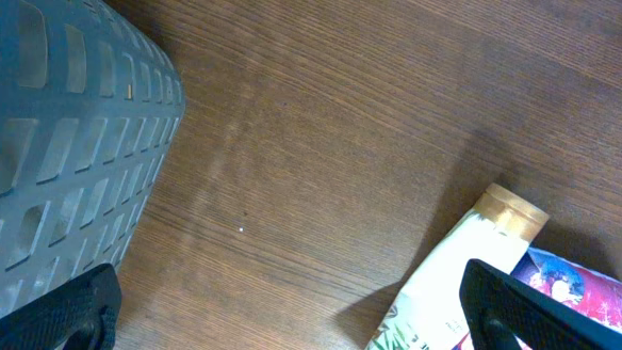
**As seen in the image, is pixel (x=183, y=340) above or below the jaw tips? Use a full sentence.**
Pixel (x=183, y=340) appears below the jaw tips in the image.

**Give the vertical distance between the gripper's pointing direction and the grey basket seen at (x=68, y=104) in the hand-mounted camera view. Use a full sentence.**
In the tool frame, the grey basket's up/down displacement from the approach line is 1.4 inches up.

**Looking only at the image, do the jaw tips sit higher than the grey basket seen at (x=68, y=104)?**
No.

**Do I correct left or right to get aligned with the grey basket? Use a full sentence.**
The side of the gripper that the grey basket is on is the left.

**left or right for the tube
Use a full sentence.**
Relative to the gripper, the tube is on the right.

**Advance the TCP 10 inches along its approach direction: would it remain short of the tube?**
no

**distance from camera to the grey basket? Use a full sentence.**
The camera is separated from the grey basket by 4.9 inches.

